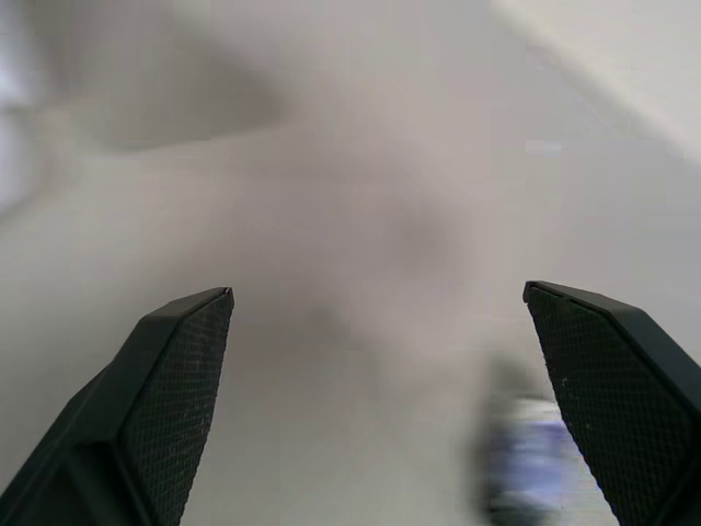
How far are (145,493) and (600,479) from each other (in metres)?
0.073

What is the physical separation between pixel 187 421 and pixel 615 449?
7.1 centimetres

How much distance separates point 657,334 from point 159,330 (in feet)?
0.262

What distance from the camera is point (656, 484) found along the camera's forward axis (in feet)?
0.199

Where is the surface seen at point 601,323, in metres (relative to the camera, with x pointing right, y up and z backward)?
(0.044, -0.011, -0.073)

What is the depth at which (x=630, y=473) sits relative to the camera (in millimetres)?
66

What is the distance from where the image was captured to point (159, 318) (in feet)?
0.241

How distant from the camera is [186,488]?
2.87 inches

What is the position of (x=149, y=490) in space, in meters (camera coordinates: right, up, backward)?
(-0.028, -0.033, -0.061)

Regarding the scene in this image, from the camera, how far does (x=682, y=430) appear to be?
0.188 feet

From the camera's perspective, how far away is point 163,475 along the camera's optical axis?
65 mm

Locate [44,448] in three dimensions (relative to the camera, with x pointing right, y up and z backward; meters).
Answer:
(-0.038, -0.024, -0.055)

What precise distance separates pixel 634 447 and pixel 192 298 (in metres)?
0.082

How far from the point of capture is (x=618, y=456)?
0.069 m

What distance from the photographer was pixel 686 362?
63 millimetres

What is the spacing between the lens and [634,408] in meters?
0.065

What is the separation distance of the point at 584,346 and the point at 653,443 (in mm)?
20
